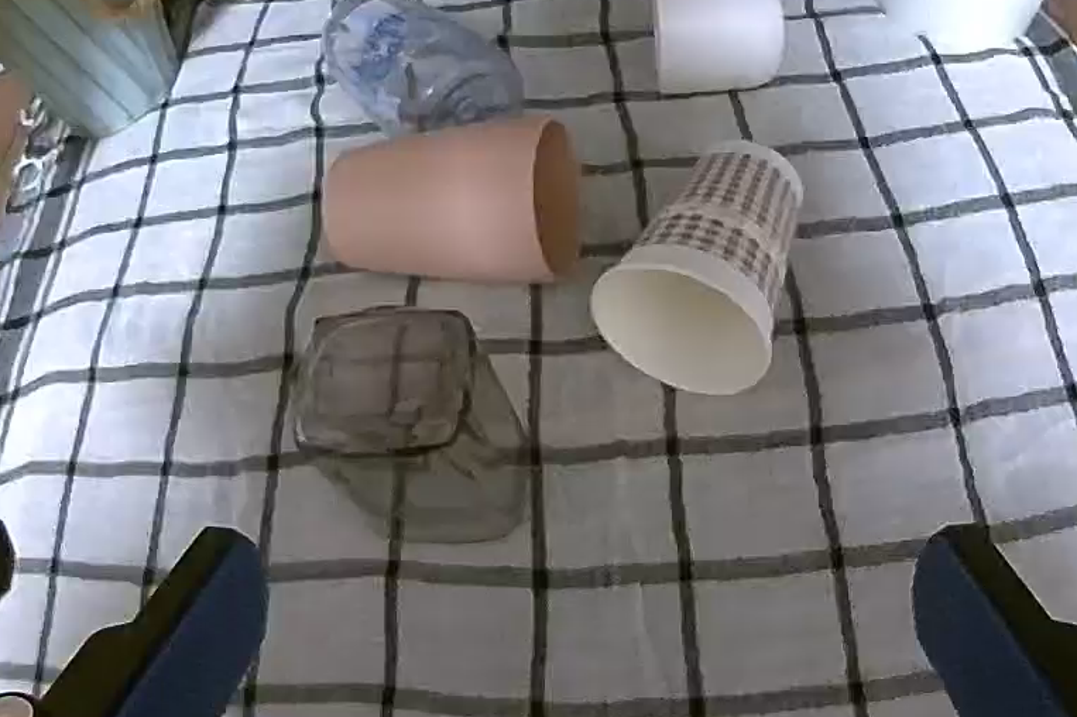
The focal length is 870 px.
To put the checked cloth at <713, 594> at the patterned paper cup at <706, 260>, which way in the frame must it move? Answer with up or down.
up

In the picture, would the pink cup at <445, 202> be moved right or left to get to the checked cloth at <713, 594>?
right

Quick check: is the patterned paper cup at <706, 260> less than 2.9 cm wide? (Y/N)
N

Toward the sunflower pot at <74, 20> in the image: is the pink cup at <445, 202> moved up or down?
up

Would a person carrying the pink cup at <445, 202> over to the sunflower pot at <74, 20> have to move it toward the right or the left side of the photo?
left

